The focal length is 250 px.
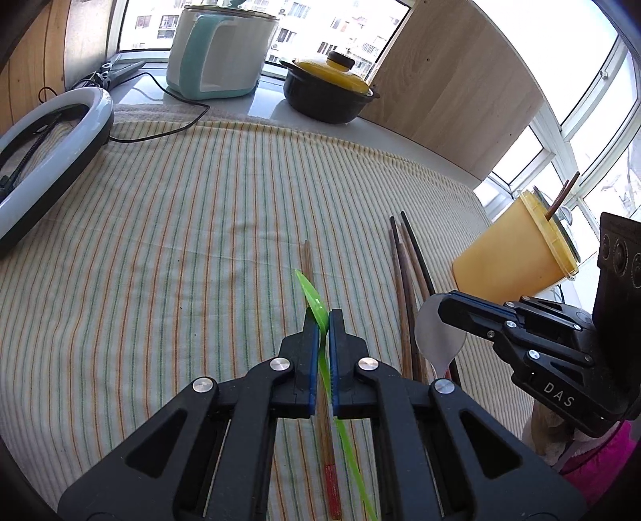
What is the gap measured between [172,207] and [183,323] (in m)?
0.10

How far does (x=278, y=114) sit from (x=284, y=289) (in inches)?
11.69

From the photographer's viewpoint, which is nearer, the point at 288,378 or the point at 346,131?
the point at 288,378

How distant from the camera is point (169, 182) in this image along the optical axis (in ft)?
0.61

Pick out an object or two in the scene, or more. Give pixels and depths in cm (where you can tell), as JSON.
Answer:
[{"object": "yellow cup", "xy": [517, 252], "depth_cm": 19.6}, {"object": "teal rice cooker", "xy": [216, 48]}, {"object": "wooden panel", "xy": [452, 83], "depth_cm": 42.2}, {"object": "clear plastic spoon", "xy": [436, 341]}, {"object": "single wooden chopstick", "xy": [308, 257], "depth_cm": 20.5}, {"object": "ring light", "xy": [51, 159]}]

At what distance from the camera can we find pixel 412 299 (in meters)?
0.22

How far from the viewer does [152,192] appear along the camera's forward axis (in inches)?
6.71

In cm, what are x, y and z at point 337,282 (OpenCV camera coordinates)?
(1.4, 2.4, 20.4)

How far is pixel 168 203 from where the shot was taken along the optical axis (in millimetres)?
173

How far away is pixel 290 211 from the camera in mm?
226

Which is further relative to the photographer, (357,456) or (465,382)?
(465,382)

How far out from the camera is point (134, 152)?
182mm

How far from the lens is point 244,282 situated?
16.8 centimetres

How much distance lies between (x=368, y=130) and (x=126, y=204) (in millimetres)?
453

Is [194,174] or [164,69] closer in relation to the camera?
[194,174]

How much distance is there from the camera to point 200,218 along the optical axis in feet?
0.59

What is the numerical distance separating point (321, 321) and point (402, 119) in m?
0.56

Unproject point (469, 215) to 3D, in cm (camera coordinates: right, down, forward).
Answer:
(29.7, -7.6, 42.7)
